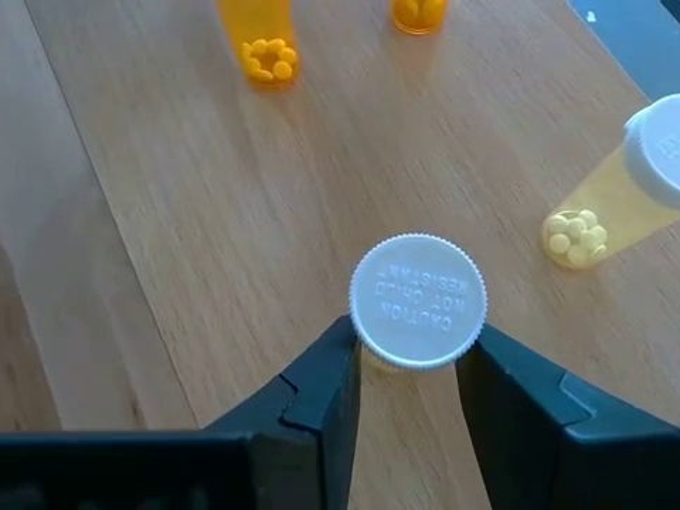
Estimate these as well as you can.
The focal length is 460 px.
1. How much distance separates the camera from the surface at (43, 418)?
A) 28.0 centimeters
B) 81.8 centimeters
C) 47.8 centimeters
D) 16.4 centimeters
A
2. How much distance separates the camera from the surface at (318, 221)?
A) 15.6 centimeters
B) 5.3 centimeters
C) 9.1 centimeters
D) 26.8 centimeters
A
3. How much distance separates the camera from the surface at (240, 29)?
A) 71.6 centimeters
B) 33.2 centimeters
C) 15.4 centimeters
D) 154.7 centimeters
C
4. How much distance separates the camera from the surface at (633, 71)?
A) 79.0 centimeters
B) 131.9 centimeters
B
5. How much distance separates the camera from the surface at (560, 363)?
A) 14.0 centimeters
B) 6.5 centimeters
A
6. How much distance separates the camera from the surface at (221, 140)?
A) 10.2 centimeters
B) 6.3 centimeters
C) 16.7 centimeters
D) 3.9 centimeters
C
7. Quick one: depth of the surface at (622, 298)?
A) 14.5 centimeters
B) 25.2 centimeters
A
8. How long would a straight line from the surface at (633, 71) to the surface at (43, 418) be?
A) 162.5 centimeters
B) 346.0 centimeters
A
